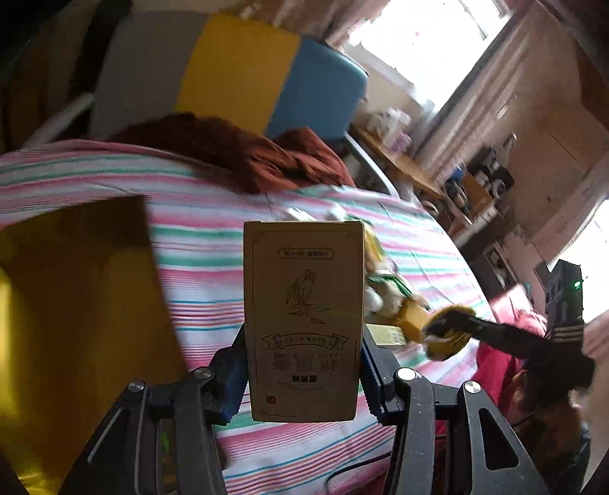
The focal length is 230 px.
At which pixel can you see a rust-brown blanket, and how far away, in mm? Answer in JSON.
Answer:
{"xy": [236, 152], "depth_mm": 369}

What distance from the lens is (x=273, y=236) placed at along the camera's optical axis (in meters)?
0.093

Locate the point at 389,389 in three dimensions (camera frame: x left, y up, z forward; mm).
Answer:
(-31, -43, 70)

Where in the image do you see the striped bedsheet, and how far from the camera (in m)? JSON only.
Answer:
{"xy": [198, 244], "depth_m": 0.284}

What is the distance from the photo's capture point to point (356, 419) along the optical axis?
23.3 cm

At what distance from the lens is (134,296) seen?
0.206m

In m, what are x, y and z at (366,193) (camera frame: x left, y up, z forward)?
(-0.175, 0.204, 0.612)

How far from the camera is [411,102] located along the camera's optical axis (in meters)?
1.217

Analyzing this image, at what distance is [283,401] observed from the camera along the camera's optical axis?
93mm

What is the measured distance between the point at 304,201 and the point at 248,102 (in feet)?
2.018

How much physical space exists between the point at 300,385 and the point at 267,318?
0.110 feet

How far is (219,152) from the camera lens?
14.66 inches

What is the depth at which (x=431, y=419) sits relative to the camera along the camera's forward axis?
51 mm

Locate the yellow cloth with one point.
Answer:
(445,333)

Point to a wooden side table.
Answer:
(404, 160)

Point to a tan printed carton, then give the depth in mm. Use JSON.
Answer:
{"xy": [303, 320], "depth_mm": 93}

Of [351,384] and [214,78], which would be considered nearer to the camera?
[351,384]

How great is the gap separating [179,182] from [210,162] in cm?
8.1

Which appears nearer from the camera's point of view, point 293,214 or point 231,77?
point 293,214

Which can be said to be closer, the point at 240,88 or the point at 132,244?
the point at 132,244

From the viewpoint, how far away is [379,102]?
1.185 metres

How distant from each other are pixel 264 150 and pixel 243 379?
0.409 meters

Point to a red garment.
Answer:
[492, 369]
